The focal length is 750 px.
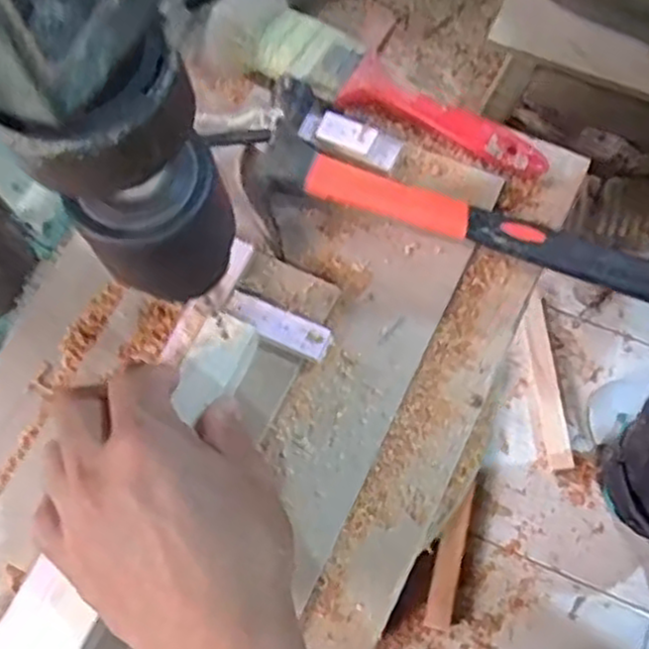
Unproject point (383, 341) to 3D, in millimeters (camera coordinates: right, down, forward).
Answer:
(32, 9, 398)

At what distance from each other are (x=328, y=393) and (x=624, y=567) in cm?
56.6

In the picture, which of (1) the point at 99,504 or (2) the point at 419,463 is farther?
(2) the point at 419,463

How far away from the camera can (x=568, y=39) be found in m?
0.757

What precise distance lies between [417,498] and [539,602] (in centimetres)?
49.9

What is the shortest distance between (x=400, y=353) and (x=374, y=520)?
0.088 metres

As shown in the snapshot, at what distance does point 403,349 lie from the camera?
396 mm

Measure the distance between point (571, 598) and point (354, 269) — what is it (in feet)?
1.820

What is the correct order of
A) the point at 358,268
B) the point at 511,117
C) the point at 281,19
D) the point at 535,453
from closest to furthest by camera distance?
the point at 358,268
the point at 281,19
the point at 535,453
the point at 511,117

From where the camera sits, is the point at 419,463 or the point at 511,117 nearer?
the point at 419,463

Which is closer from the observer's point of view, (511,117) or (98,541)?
(98,541)

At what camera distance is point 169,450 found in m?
0.297

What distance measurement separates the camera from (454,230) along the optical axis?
0.411m

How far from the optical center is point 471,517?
81.8 cm

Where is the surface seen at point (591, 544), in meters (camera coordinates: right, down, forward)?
(0.295, 0.243, 0.804)

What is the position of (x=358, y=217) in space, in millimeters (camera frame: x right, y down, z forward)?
(19, -60, 425)

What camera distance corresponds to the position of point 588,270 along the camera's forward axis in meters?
0.398

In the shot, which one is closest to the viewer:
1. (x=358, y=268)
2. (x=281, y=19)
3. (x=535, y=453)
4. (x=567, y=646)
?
(x=358, y=268)

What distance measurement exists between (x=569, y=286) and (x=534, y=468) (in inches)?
9.22

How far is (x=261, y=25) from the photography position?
46.3 centimetres

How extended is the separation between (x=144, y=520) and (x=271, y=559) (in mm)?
52

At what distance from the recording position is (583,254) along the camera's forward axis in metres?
0.398

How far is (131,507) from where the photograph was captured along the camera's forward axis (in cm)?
29.1
